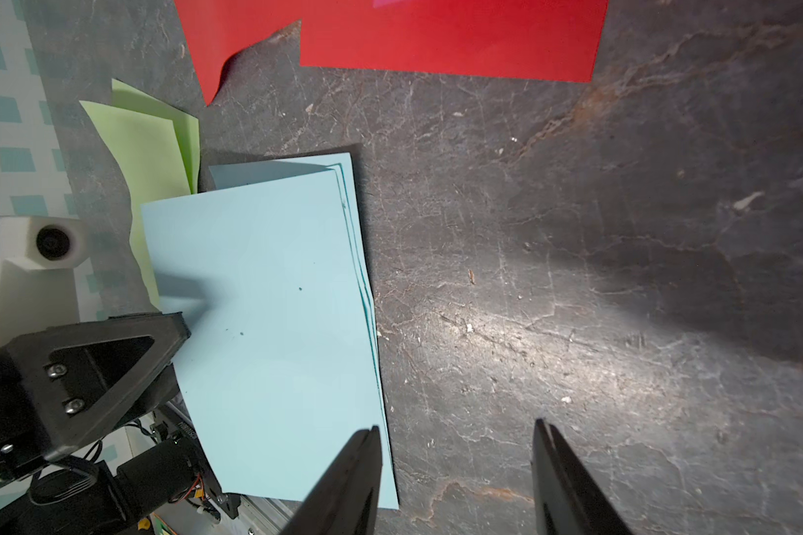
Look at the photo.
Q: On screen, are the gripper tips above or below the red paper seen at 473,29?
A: Below.
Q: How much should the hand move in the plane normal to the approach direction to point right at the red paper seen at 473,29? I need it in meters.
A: Right: 0.008 m and up: 0.109 m.
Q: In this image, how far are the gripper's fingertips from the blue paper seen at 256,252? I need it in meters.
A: 0.191 m.
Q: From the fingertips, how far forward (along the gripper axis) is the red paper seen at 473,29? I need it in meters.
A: 0.095 m.
